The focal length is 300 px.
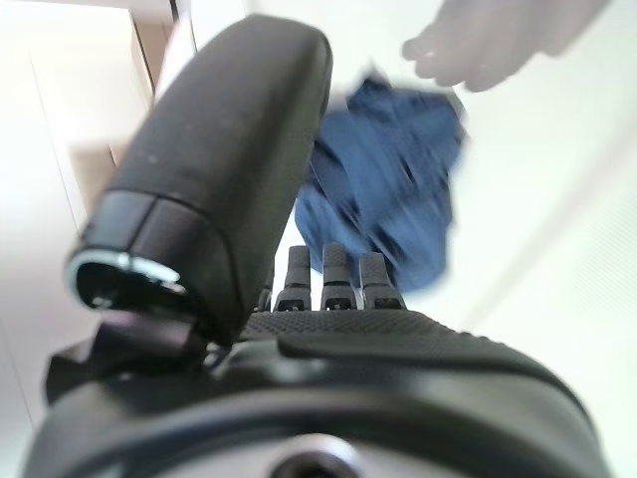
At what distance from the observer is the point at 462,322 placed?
1.187 ft

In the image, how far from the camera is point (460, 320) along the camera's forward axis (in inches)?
14.32

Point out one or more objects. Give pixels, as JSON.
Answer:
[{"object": "garment", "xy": [389, 194]}]
